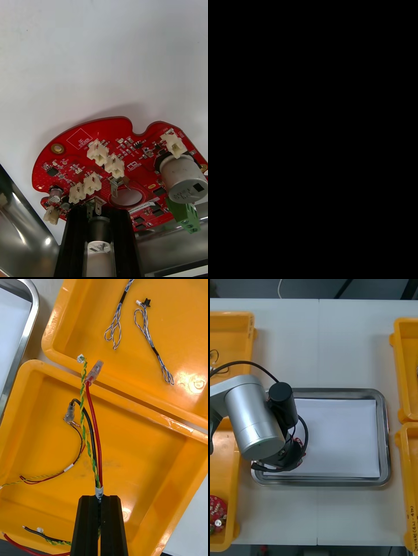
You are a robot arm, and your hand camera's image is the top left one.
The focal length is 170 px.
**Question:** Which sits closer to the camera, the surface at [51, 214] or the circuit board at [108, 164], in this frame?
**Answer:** the circuit board at [108, 164]

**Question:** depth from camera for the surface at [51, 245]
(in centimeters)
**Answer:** about 13.1 cm

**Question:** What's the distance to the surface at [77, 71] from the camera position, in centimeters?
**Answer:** about 7.7 cm

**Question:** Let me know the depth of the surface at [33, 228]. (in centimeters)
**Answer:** about 12.1 cm

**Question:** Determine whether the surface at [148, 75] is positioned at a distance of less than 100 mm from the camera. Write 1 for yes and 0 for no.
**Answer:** 1

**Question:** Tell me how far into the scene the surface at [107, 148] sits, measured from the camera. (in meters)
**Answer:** about 0.081 m

